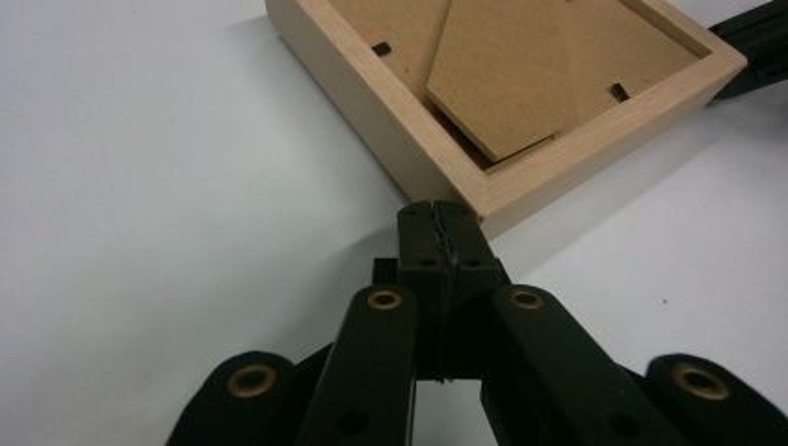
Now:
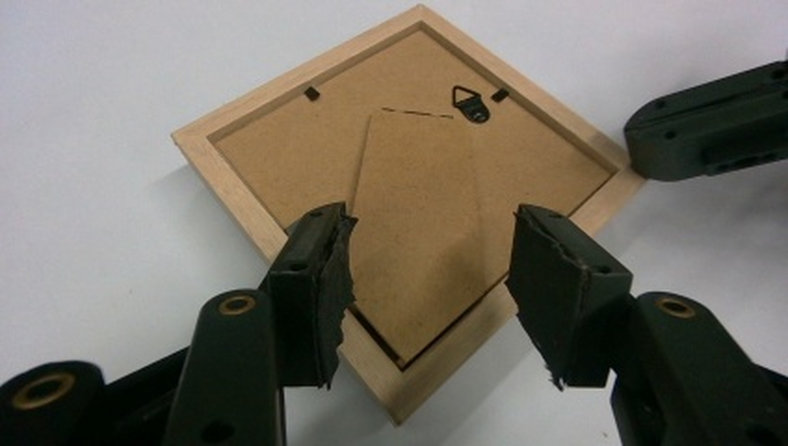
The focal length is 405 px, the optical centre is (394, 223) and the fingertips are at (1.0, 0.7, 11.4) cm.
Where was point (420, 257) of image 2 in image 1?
[510, 80]
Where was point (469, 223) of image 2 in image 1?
[558, 66]
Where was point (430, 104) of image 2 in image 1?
out of view
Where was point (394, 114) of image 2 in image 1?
out of view
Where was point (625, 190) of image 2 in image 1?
[720, 68]
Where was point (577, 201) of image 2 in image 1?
[666, 76]
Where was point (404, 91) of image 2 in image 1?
out of view
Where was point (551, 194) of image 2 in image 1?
[638, 65]
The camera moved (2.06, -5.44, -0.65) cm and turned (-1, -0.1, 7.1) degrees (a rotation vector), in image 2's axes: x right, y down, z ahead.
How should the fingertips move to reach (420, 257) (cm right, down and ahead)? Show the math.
Same point in image 1: (510, 80)
Lens distortion: small
Without the rotation = (510, 80) rotated by (1, 0.1, -7.1) degrees = (492, 59)
Parallax in y = 59 − 257 = -198 px
Pixels from centre = 59 − 223 = -164 px
Depth = (focal length × move down − pixels from centre × move ahead) ÷ parallax = (405 × (-5.44) − (-164) × (-0.65)) ÷ (-198) = (-2203.2 − 106.6) ÷ (-198) = -2309.8 ÷ (-198) = 11.7 cm
Right of the camera = (x − centre x) × depth ÷ focal length = (420 − 394) × 11.7 ÷ 405 = 0.8 cm
Down from the camera = (y − centre y) × depth ÷ focal length = (257 − 223) × 11.7 ÷ 405 = 1.0 cm
From the fingertips = (right, down, depth) − fingertips = (0.8, 1.0, 11.7) − (1.0, 0.7, 11.4) = (-0.2, 0.3, 0.3) cm
Would the fingertips close on that exact spot? yes
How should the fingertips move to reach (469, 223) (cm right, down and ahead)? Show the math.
Same point in image 1: (558, 66)
Lens distortion: small
Without the rotation = (558, 66) rotated by (1, 0.1, -7.1) degrees = (539, 38)
Parallax in y = 38 − 223 = -185 px
Pixels from centre = 38 − 223 = -185 px
Depth = (focal length × move down − pixels from centre × move ahead) ÷ parallax = (405 × (-5.44) − (-185) × (-0.65)) ÷ (-185) = (-2203.2 − 120.25) ÷ (-185) = -2323.45 ÷ (-185) = 12.6 cm
Right of the camera = (x − centre x) × depth ÷ focal length = (469 − 394) × 12.6 ÷ 405 = 2.3 cm
Down from the camera = (y − centre y) × depth ÷ focal length = (223 − 223) × 12.6 ÷ 405 = 0.0 cm
From the fingertips = (right, down, depth) − fingertips = (2.3, 0.0, 12.6) − (1.0, 0.7, 11.4) = (1.3, -0.7, 1.2) cm
Would the fingertips close on that exact spot? maybe
